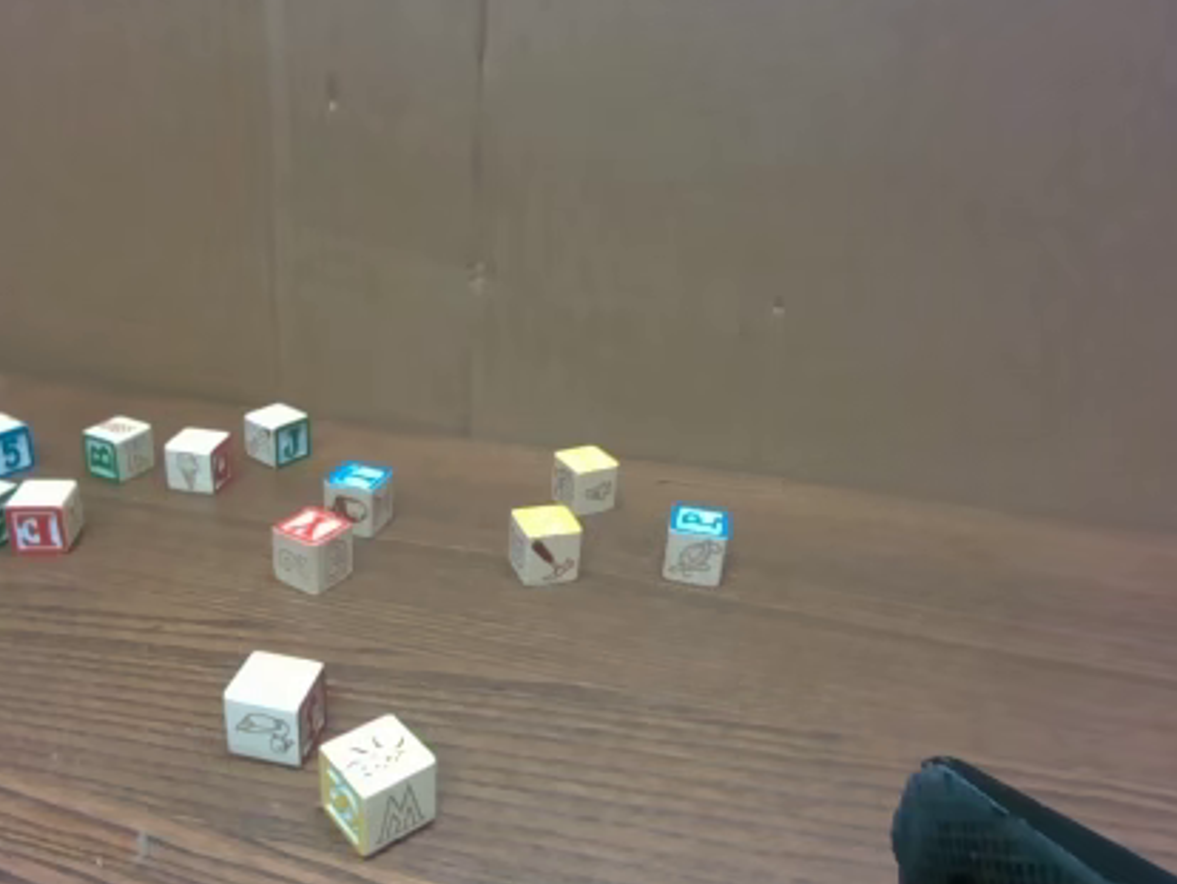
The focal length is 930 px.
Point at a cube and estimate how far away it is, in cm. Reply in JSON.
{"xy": [382, 802], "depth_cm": 31.1}
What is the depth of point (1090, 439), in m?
0.538
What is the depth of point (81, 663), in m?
0.410
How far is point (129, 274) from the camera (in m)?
0.696
